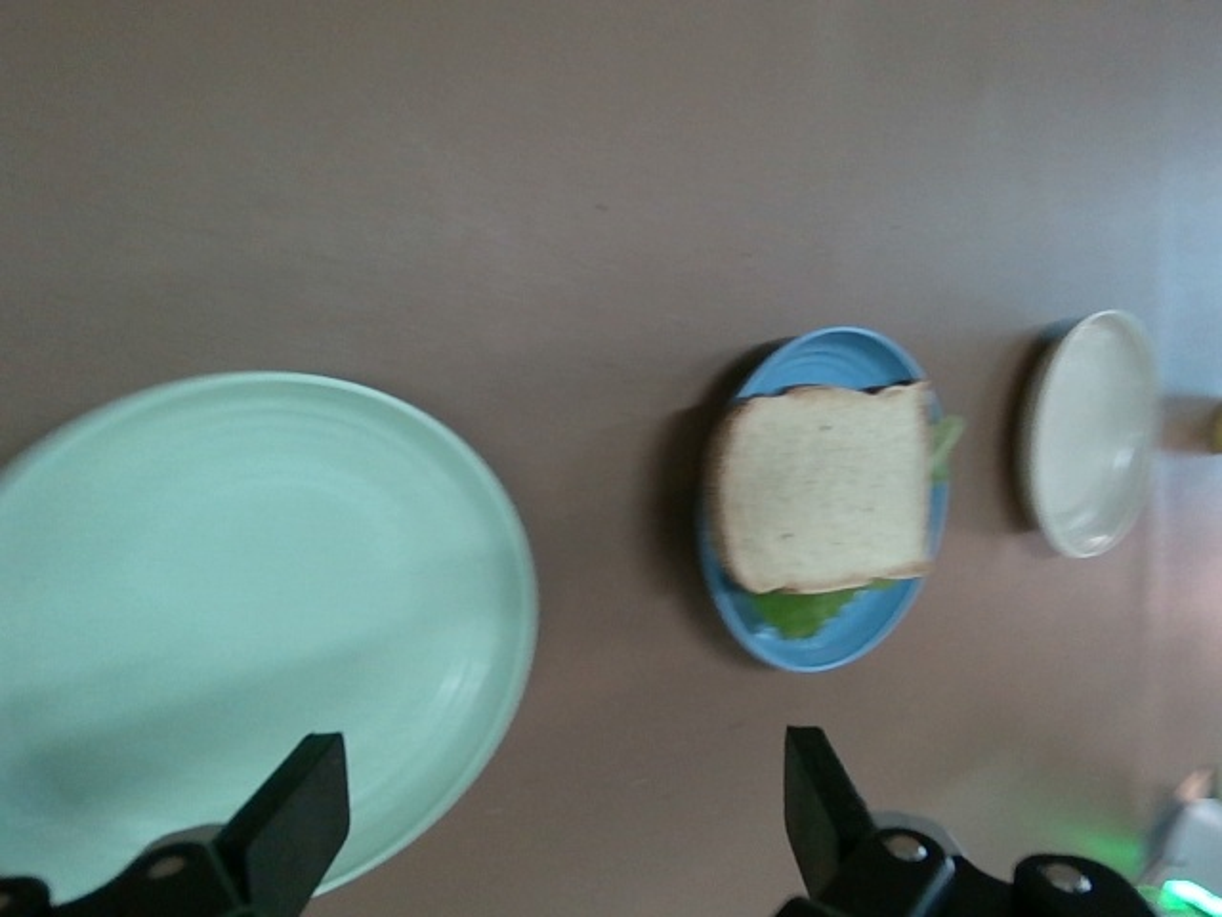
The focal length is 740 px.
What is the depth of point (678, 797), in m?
0.417
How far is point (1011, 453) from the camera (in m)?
0.571
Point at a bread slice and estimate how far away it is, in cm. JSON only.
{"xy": [816, 486], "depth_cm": 37.4}
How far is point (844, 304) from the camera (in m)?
0.449
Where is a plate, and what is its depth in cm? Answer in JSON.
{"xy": [252, 562], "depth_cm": 27.7}
